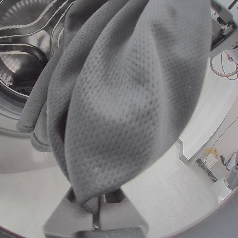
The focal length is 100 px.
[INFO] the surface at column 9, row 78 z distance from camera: 0.253 metres.
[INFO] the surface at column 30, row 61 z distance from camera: 0.286 metres.
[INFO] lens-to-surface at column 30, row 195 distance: 0.248 metres.
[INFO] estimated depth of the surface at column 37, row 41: 0.249 metres.
